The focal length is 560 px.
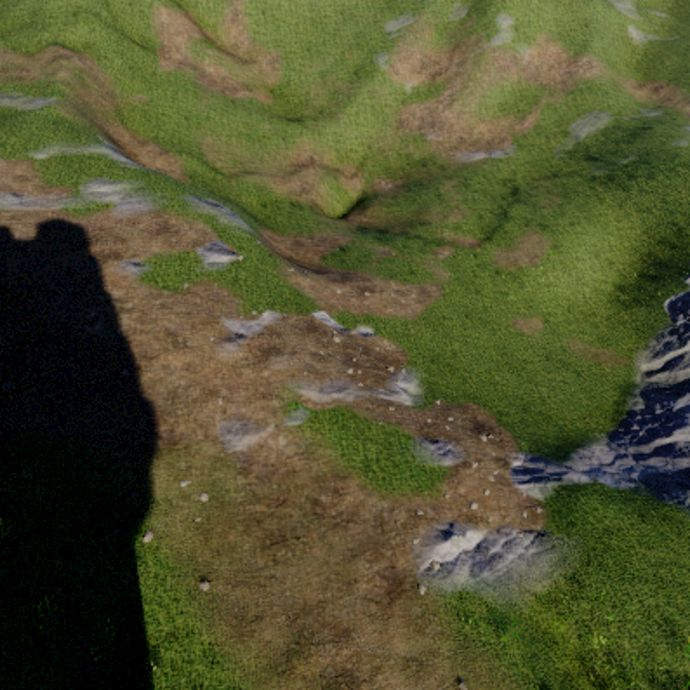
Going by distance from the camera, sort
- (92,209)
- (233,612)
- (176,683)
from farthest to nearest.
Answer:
(92,209) → (233,612) → (176,683)

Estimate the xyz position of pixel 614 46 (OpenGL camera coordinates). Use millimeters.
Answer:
(24159, 26772, -46485)

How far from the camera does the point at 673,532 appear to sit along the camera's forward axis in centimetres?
1782

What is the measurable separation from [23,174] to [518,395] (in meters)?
25.5

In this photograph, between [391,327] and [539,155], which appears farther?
[539,155]

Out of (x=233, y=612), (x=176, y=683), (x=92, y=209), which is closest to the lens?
(x=176, y=683)

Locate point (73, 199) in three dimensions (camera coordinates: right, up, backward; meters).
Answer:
(-12.35, 6.80, -26.74)

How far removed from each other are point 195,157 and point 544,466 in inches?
1135

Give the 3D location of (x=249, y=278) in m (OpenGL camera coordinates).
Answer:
(-4.19, 3.04, -25.57)

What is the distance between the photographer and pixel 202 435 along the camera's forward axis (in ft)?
62.8

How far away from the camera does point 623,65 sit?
4593cm

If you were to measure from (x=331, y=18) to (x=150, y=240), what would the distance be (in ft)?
110

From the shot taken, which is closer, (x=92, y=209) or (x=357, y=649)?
(x=357, y=649)

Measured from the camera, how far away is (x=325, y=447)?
19.5 meters

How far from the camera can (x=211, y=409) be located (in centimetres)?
1991

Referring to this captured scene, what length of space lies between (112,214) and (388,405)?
1556 cm

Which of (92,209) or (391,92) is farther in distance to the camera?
(391,92)

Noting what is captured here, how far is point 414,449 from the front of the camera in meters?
20.1

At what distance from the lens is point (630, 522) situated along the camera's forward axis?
59.8ft

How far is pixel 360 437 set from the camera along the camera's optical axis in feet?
65.9

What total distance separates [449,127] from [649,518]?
1346 inches

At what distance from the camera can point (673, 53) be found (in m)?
45.8

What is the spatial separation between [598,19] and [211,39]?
3390 cm
